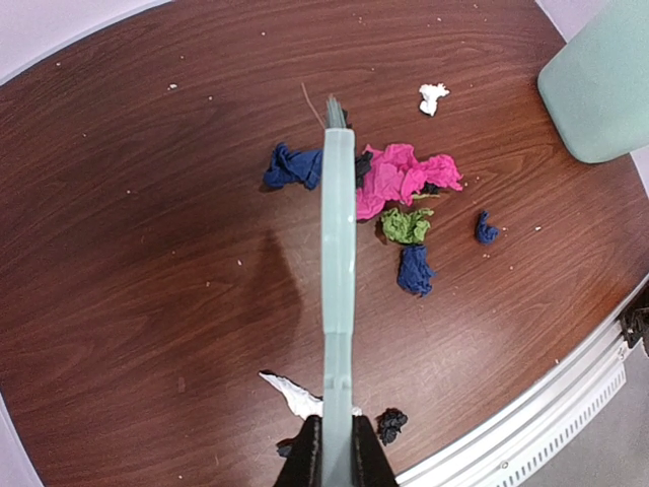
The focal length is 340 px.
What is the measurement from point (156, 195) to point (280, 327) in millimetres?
195

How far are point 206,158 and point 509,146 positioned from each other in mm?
396

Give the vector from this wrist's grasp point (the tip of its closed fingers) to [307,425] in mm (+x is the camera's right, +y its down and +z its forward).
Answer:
(-8, -7, -10)

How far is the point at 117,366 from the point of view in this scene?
0.980 feet

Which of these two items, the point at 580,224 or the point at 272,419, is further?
the point at 580,224

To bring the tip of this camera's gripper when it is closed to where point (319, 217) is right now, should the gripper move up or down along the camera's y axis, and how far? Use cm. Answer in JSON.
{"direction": "up", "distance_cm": 9.1}

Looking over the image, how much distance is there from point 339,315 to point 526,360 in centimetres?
38.7

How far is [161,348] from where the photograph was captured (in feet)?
1.021

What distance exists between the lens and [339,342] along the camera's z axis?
0.330 feet

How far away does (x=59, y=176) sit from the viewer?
31.5 centimetres

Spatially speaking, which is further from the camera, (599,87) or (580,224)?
(580,224)

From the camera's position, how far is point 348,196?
0.324 ft

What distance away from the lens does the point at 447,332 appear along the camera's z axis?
0.362m

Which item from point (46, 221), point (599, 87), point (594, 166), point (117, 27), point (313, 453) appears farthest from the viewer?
point (594, 166)

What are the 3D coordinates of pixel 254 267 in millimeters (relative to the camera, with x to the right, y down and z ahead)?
(-80, 14, 340)

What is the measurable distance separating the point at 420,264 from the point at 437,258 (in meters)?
0.039

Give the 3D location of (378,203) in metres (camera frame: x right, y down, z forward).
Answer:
(0.047, -0.052, 0.352)

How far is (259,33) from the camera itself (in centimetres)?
38.5

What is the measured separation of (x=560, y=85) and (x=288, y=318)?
50.6 centimetres

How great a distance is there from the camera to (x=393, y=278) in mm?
362

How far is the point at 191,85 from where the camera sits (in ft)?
1.177

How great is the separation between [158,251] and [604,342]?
0.625 metres

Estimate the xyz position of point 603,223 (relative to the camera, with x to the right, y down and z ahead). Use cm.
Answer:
(44.2, -4.9, 43.6)

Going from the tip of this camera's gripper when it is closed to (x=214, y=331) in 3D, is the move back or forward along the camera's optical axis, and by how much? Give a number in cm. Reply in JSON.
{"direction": "forward", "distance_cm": 23.0}

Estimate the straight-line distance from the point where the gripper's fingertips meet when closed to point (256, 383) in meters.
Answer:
0.254

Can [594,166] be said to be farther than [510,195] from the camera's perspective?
Yes

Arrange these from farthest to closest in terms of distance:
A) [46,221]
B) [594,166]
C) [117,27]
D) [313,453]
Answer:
[594,166], [117,27], [46,221], [313,453]
